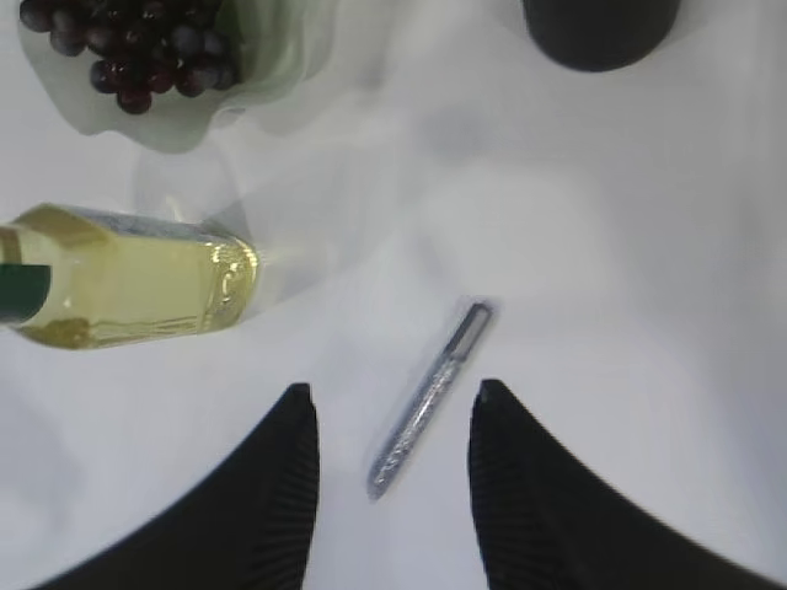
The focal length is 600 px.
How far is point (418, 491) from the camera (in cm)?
34.9
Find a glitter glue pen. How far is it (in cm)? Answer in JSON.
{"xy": [431, 398], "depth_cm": 33.9}
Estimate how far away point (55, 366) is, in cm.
43.0
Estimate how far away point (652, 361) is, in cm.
31.4
